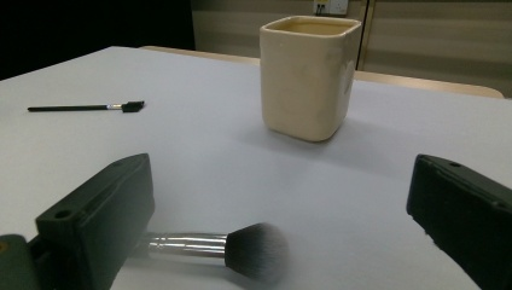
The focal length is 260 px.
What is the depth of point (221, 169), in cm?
24.8
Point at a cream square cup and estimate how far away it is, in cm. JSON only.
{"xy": [309, 76], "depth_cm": 23.1}
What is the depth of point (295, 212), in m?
0.203
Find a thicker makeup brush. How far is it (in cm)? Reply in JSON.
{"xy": [237, 248], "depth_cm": 15.7}
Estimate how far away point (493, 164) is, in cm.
23.4
